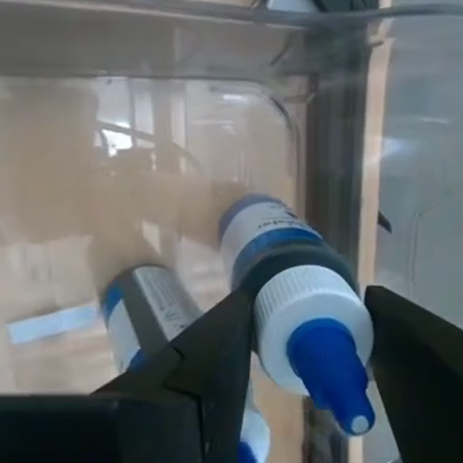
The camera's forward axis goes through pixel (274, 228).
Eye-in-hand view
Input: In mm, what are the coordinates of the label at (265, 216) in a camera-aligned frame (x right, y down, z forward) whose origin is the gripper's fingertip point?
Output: (-12, -23, 28)
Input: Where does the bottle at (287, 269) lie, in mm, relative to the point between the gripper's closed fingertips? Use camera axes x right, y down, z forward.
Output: (-7, -9, -7)
